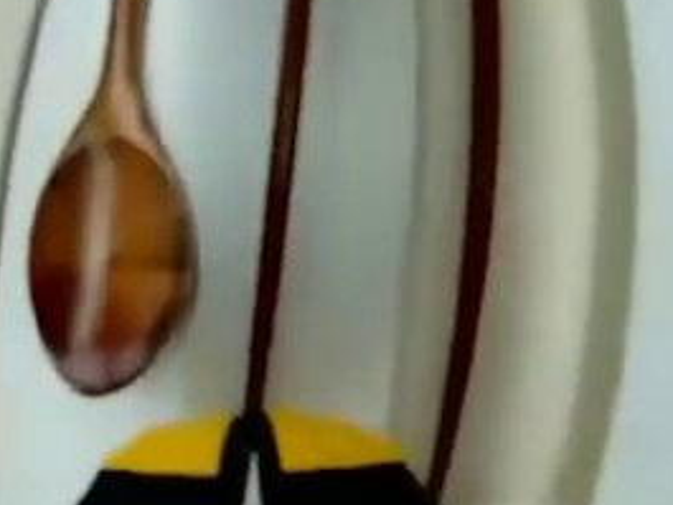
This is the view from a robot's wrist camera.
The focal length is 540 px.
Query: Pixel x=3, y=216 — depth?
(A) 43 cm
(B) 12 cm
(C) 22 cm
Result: B
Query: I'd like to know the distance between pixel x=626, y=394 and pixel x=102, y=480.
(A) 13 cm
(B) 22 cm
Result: A
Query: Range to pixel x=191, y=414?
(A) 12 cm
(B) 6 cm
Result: A
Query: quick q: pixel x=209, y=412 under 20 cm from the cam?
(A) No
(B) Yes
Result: B
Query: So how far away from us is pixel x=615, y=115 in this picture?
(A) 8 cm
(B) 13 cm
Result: B
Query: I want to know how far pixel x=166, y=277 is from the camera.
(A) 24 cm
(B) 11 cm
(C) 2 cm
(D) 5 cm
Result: B
